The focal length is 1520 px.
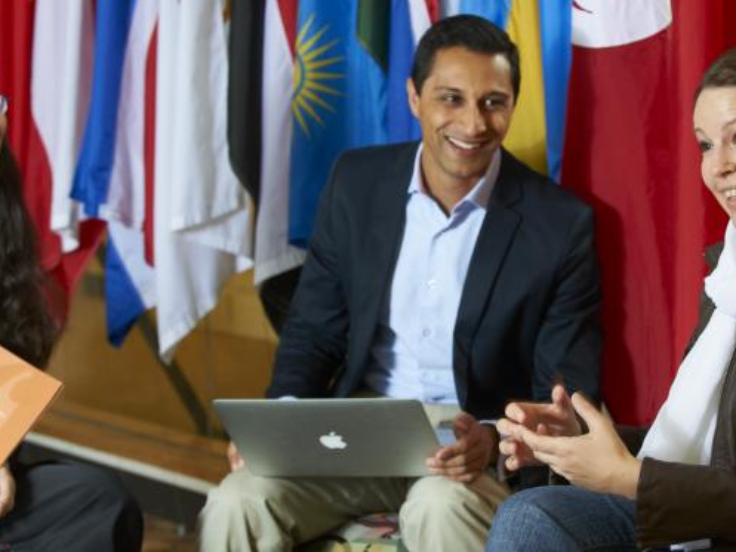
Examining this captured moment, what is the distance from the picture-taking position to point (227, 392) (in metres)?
4.88

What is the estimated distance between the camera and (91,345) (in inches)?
220

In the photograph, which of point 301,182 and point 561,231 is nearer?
point 561,231

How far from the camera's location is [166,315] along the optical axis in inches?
150

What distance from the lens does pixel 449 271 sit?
3043 millimetres

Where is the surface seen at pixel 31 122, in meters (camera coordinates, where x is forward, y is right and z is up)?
(4.47, -0.97, 0.44)

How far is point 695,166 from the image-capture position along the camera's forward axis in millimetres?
2782

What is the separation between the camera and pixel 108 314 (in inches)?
164

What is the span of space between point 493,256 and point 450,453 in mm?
488

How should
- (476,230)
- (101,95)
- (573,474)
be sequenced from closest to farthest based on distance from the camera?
(573,474)
(476,230)
(101,95)

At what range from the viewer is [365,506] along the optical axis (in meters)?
2.85

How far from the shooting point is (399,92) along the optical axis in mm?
3473

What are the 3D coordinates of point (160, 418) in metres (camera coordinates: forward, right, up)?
(5.20, -0.70, -0.48)

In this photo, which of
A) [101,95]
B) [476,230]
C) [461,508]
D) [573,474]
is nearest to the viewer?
[573,474]

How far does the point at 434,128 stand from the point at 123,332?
1436 millimetres

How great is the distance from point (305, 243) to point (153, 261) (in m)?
0.65

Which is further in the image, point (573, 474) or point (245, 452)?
point (245, 452)

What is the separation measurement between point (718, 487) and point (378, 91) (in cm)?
184

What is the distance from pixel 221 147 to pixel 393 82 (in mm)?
498

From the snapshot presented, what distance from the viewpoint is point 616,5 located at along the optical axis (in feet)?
9.68

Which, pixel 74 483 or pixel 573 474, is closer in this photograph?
pixel 573 474

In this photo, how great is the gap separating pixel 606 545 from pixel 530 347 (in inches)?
38.4

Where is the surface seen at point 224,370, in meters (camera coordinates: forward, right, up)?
(4.89, -0.46, -0.30)
